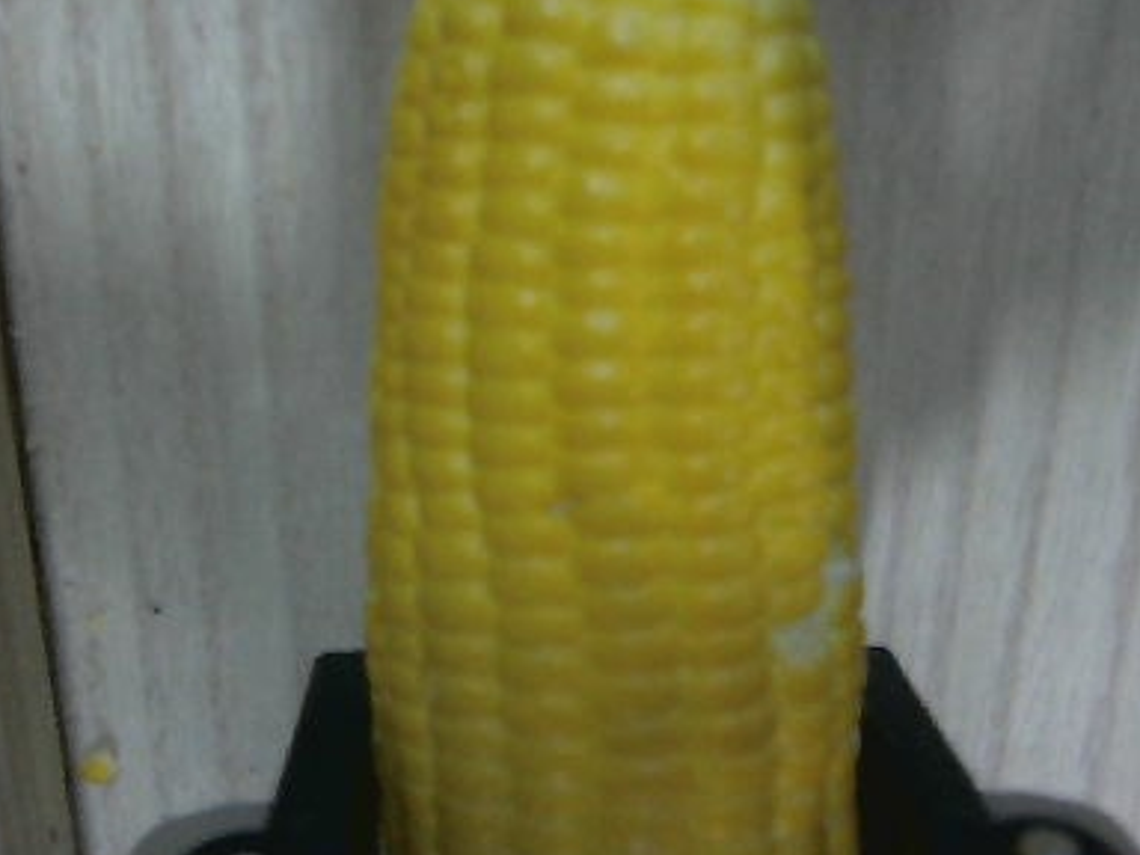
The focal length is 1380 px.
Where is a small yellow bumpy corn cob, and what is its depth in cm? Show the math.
Position in the image: (616, 618)
Opposite edges: (382, 256), (842, 250)
Size in pixels = sqrt((842 - 382)^2 + (256 - 250)^2) = 460 px
Real size ≈ 4.4 cm
Distance = focal length * real size / size in pixels = 1380 * 4.4 / 460 = 13.2 cm
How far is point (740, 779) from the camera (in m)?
0.129
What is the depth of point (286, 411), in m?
0.213
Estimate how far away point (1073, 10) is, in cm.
19.5
